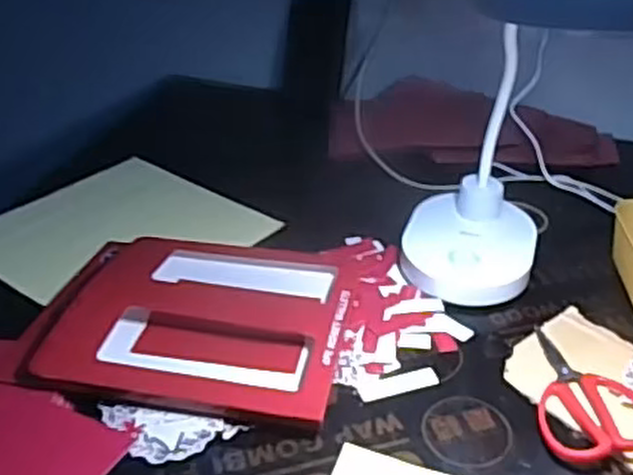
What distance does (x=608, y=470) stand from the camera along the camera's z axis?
517 millimetres

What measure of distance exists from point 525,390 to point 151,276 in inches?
12.37

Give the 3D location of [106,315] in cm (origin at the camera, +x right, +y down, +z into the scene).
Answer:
(-15.5, 5.7, 60.9)

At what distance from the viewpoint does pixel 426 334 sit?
627 millimetres

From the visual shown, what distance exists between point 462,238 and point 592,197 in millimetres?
154

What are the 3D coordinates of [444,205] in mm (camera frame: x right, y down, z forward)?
(124, -31, 734)

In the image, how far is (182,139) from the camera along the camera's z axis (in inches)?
42.36

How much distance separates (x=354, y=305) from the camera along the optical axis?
65.2 cm

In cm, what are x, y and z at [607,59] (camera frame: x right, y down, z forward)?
(36.3, -22.2, 91.7)

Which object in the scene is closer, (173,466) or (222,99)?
(173,466)

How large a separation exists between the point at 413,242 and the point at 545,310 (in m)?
0.13

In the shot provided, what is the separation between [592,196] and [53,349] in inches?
19.64

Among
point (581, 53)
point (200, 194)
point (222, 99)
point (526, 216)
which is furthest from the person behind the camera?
point (222, 99)

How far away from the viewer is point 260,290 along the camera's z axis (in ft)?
2.20

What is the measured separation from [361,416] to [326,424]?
0.03 m

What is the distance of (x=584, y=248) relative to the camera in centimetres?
73.6

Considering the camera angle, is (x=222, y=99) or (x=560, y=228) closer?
(x=560, y=228)

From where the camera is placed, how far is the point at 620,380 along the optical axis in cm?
57.1

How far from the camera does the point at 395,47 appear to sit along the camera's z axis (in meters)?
0.98

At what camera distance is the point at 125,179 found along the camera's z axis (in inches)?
32.10

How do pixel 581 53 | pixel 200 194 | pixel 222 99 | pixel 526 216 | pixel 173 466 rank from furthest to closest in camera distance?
pixel 222 99 > pixel 581 53 > pixel 200 194 > pixel 526 216 > pixel 173 466

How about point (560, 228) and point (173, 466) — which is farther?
point (560, 228)

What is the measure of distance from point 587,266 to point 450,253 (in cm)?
14.3
